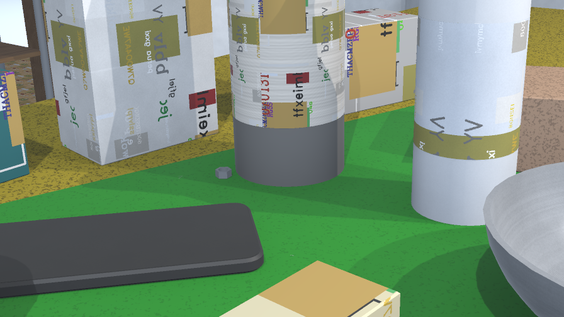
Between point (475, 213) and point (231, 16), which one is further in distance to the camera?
point (231, 16)

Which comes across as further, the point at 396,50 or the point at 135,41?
the point at 396,50

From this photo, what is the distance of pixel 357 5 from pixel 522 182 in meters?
1.776

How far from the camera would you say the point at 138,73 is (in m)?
0.532

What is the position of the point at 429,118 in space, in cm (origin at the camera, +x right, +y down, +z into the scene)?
(8.2, -2.2, 41.5)

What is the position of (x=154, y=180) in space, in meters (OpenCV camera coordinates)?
(-0.086, 0.015, 0.502)

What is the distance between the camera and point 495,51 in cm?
38.9

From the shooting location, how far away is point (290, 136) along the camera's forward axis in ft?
1.553

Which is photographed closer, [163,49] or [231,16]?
[231,16]

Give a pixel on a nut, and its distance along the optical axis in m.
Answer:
[223,172], 0.499 m

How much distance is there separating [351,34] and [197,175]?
0.629ft

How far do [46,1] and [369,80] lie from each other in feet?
0.883

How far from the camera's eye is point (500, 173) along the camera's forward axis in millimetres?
416

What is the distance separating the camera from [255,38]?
45.7cm

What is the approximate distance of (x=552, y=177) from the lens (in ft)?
1.218

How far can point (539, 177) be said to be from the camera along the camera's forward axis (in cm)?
36.7

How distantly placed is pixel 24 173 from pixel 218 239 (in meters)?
0.190

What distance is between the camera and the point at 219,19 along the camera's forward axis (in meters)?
1.771
